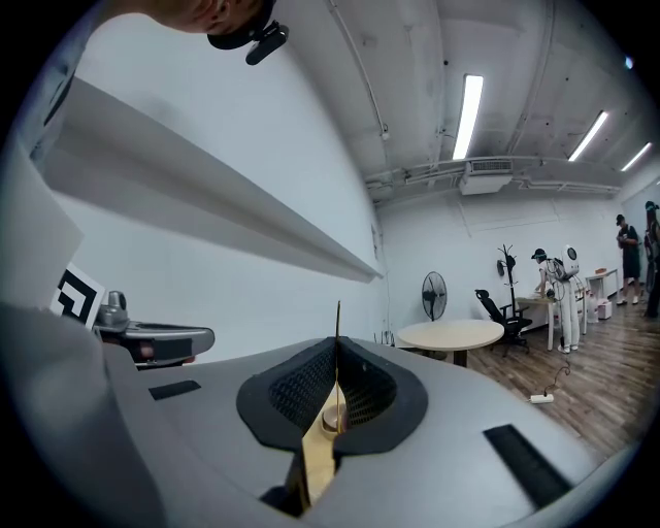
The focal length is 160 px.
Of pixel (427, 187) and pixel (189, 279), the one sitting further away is pixel (427, 187).
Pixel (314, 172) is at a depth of 0.77 meters.
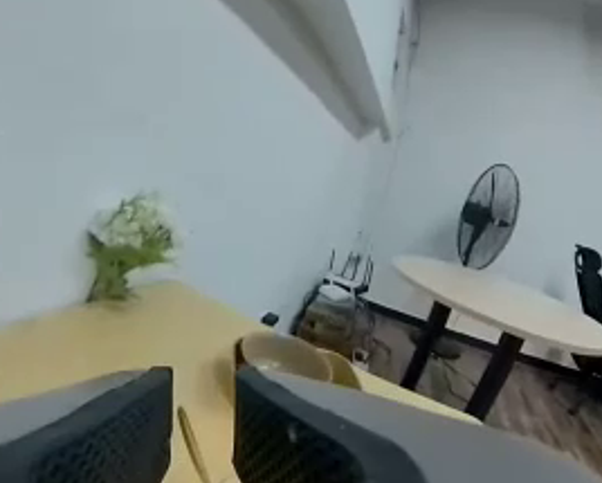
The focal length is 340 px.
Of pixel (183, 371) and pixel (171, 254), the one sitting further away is pixel (171, 254).
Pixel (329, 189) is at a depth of 1.88 meters.
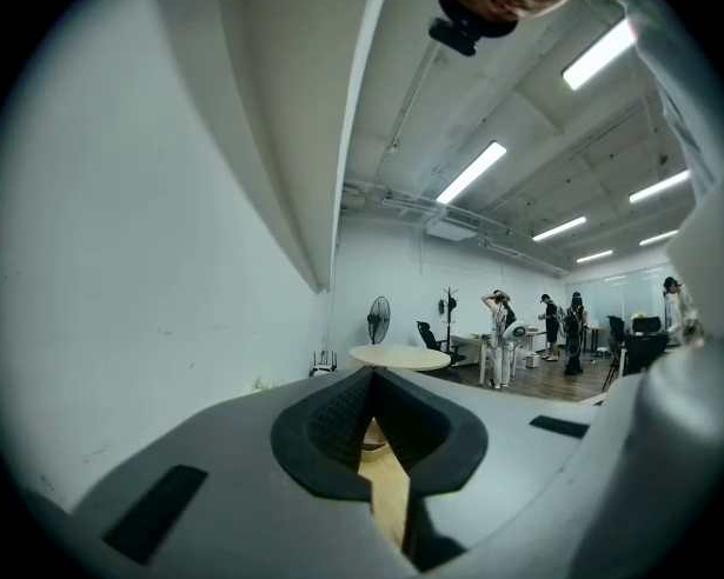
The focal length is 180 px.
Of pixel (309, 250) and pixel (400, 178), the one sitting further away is pixel (400, 178).
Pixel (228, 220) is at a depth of 0.25 meters.
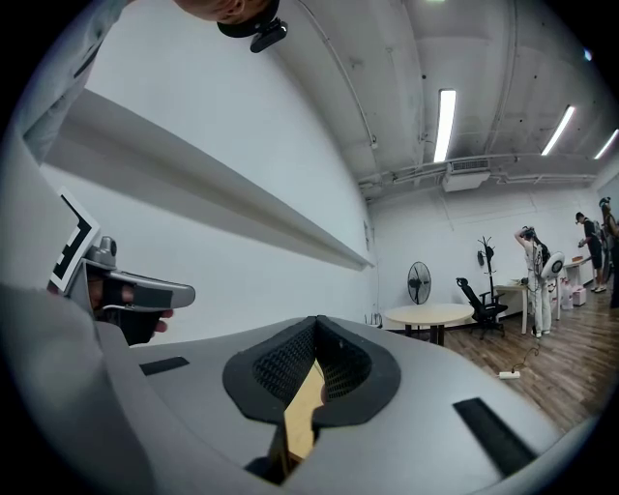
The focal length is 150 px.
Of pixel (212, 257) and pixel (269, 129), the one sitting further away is pixel (269, 129).
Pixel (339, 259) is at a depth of 1.66 meters.
